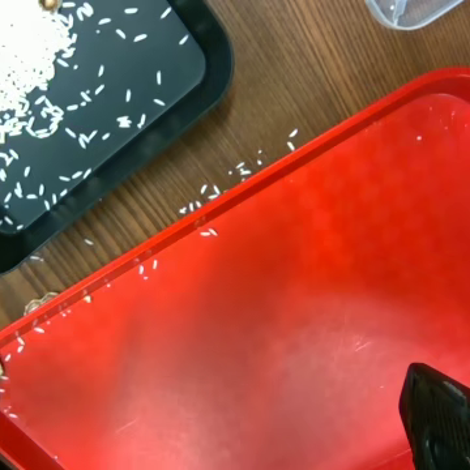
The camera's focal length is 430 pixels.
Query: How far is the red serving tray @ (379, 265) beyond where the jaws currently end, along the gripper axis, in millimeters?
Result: It's 181 mm.
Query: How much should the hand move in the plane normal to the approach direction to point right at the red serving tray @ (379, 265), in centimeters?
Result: Move the gripper 12.4 cm to the right and 7.4 cm down.
